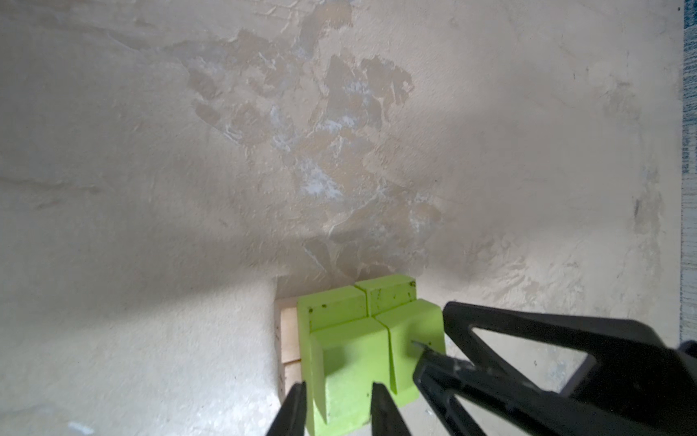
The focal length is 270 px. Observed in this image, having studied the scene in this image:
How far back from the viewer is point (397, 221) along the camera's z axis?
6.85 inches

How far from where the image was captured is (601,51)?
0.930 ft

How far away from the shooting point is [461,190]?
0.199m

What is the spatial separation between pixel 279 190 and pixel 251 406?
10.3cm

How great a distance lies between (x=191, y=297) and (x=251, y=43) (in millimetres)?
116

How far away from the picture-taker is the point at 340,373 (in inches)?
4.25

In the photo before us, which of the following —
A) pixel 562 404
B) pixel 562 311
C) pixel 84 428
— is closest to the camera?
pixel 562 404

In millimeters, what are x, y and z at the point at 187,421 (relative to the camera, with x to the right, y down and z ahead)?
(-74, 88, 123)

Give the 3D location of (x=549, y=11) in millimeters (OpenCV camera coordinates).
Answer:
(173, -166, 242)

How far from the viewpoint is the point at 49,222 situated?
100 millimetres

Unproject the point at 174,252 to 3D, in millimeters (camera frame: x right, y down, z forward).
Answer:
(-78, 14, 119)

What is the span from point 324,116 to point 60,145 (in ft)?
0.366

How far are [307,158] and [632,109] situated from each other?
1.286 ft

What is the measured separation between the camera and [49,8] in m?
0.099

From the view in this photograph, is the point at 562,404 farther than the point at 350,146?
No

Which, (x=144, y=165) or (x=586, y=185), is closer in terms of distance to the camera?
(x=144, y=165)

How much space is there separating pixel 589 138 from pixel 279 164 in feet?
1.017

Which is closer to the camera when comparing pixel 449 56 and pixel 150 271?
pixel 150 271

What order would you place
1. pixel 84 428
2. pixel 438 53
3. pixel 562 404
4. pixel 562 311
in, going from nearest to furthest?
pixel 562 404 → pixel 84 428 → pixel 438 53 → pixel 562 311

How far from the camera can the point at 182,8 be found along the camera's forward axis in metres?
0.118

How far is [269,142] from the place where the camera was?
0.137m

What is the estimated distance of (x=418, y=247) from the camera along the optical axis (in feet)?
0.599

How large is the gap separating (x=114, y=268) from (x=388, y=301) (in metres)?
0.120
